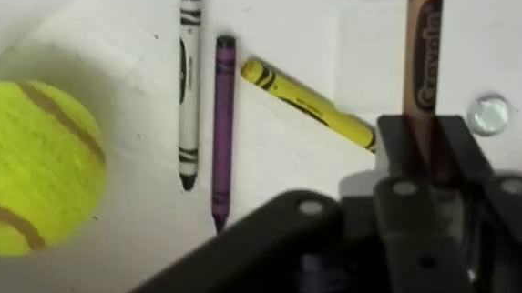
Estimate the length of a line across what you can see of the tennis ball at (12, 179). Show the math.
Actual span: about 6.0 cm
Endpoints: (10, 81), (15, 255)
Span in the image = sqrt((15 - 10)^2 + (255 - 81)^2) = 174 px
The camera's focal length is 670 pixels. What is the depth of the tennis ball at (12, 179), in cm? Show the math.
Depth = focal length * actual span / span in the image = 670 * 6.0 / 174 = 23.1 cm
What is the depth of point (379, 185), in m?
0.131
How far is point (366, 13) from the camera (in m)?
0.287
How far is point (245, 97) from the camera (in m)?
0.289
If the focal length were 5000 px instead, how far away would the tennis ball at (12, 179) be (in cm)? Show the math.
Depth = focal length * actual span / span in the image = 5000 * 6.0 / 174 = 172.4 cm
